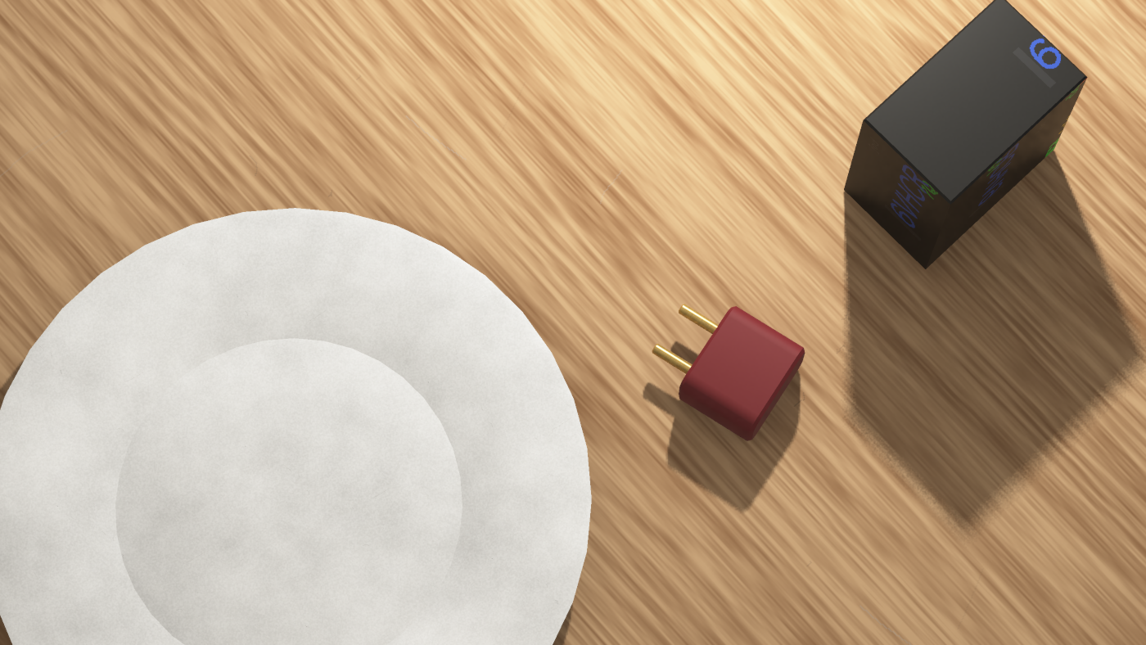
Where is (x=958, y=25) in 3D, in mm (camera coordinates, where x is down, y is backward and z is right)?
(-119, -1263, 154)

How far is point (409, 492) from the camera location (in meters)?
1.204

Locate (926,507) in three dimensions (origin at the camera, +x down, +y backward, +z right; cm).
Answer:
(7.1, -120.8, 13.5)

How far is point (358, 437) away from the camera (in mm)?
1210

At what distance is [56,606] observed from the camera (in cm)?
118.3

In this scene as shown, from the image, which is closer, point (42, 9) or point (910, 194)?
point (910, 194)

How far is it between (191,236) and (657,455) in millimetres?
199

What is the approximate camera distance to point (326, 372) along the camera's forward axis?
3.994 feet

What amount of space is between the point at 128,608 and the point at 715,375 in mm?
239

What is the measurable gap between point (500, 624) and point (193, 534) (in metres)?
0.123

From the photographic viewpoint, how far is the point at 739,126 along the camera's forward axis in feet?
4.103

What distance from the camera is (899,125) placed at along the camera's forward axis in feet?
3.817

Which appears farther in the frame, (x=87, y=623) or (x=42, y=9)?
(x=42, y=9)

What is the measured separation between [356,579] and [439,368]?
0.087 m

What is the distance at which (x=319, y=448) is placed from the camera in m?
1.209

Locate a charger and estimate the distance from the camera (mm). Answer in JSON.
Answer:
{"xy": [736, 370], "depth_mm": 1198}

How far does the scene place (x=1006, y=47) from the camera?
1172 millimetres
